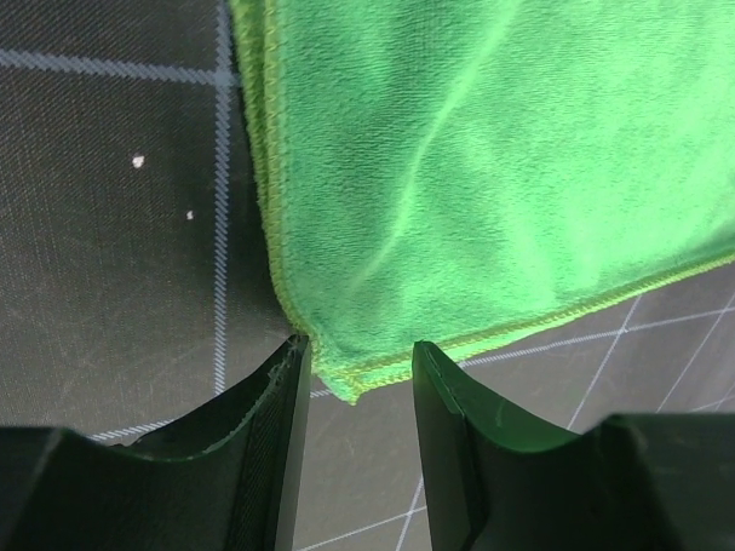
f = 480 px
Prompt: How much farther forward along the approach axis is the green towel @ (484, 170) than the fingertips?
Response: 47 millimetres ahead.

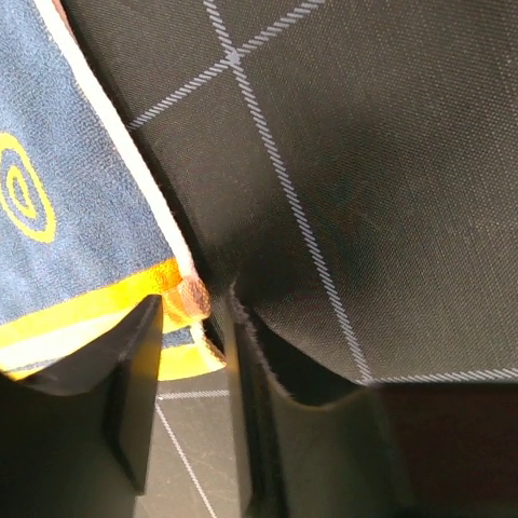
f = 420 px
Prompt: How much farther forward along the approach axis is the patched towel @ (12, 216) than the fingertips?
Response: 54 millimetres ahead.

